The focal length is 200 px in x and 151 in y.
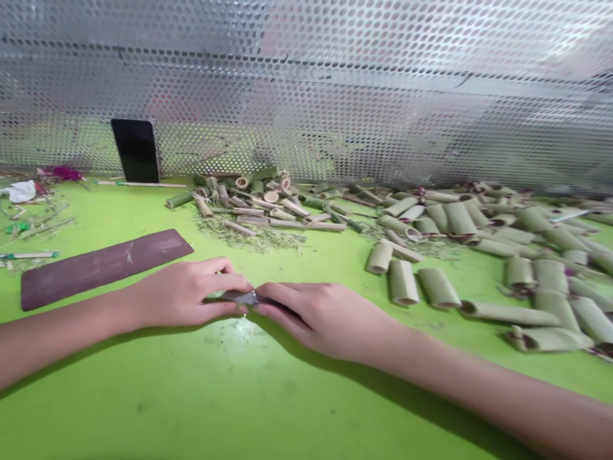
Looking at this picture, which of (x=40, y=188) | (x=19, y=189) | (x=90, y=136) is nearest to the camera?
(x=19, y=189)

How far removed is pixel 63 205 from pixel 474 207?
0.769 m

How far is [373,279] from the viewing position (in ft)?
1.236

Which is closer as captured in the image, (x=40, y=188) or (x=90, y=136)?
(x=40, y=188)

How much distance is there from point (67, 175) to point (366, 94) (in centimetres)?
64.5

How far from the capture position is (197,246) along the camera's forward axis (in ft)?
0.937

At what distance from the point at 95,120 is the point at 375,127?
0.732 meters

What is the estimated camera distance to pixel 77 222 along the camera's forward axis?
0.215m

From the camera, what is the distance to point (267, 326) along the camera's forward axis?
0.756 feet

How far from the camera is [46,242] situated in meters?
0.169

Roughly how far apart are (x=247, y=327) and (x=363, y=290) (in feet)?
0.596

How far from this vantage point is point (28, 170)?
231 mm

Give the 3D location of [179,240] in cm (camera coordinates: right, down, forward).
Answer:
(-19.2, 2.5, 27.8)

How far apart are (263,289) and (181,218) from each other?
0.224m

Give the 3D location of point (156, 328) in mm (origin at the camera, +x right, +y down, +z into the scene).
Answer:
(-151, 145, 176)

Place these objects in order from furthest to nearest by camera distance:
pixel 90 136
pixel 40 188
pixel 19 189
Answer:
pixel 90 136
pixel 40 188
pixel 19 189

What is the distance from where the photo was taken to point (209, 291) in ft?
0.609

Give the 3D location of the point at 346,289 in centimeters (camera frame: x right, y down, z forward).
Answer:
(3.4, 8.4, 25.6)

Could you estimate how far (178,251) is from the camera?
0.857 feet

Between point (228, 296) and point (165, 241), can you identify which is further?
point (165, 241)

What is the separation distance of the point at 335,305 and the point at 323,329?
30mm

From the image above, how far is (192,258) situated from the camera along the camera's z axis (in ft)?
0.861
